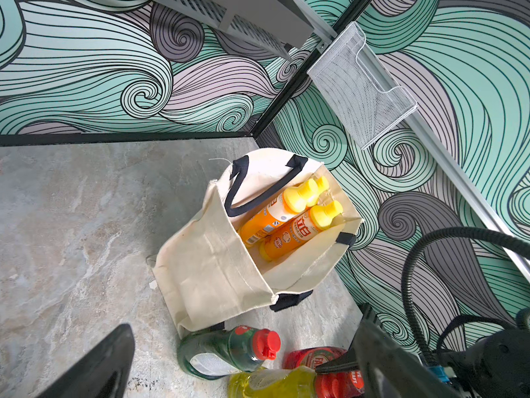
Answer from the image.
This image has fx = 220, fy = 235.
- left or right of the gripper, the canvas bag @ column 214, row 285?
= left
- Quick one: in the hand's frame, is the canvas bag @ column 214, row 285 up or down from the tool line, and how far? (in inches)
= 5.4 down
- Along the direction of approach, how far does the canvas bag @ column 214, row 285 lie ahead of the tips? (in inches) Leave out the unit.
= 6.2
